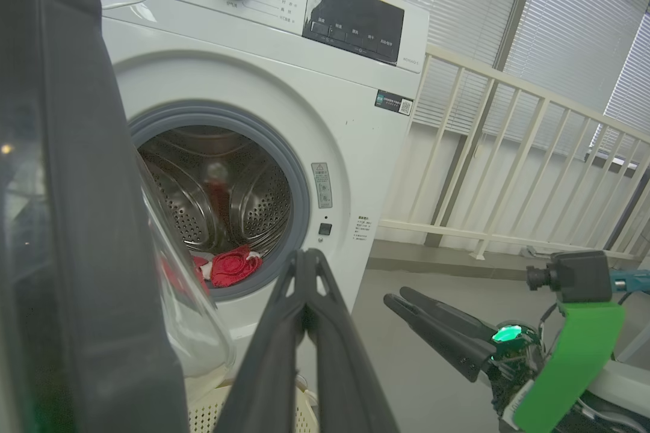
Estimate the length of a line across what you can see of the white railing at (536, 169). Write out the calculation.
Real size ~ 79.8 cm
Endpoints: (512, 243), (561, 96)
Size in the image = sqrt((561 - 512)**2 + (243 - 96)**2) = 155 px
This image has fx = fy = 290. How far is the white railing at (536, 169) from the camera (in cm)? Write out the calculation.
Distance = focal length * real size / size in the image = 290 * 79.8 / 155 = 149.3 cm
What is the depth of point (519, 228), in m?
1.648
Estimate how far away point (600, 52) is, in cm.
147.0
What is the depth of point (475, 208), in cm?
159.6
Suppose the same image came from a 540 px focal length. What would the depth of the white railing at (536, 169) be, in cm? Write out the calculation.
Distance = focal length * real size / size in the image = 540 * 79.8 / 155 = 278.0 cm
